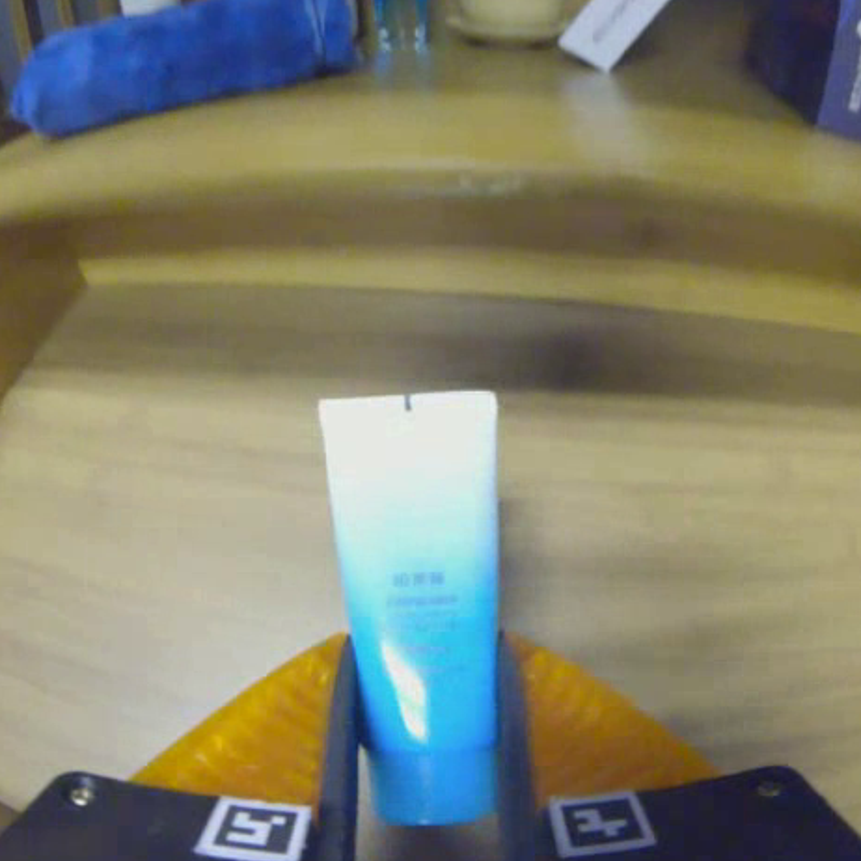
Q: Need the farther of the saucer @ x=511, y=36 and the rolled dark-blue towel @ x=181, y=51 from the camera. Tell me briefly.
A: My answer is the saucer.
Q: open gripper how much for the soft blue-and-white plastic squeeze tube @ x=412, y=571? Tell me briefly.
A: I'd estimate 32 millimeters.
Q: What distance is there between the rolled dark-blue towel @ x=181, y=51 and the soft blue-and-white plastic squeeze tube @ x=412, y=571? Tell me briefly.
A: It comes to 268 millimeters.
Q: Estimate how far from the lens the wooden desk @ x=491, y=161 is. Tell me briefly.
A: That's 163 millimeters.
